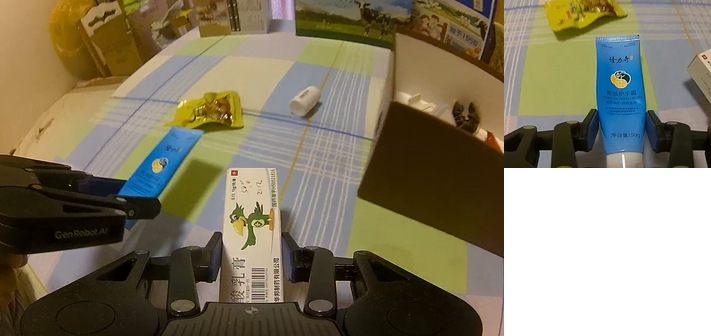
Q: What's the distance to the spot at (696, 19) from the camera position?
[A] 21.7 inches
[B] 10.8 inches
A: B
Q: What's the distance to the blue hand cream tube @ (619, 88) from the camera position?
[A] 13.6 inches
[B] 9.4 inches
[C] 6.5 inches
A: C
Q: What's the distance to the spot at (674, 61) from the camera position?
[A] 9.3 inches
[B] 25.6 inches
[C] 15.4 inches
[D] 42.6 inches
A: A
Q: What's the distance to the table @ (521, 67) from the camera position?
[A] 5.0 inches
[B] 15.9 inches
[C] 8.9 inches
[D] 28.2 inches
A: C
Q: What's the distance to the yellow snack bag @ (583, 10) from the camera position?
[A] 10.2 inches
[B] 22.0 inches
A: A
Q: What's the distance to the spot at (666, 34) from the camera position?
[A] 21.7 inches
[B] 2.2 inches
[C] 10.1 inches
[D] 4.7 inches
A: C
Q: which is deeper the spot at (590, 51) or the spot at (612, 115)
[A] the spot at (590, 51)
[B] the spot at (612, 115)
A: A
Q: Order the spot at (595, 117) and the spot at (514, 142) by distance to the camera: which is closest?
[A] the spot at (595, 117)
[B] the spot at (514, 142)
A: B
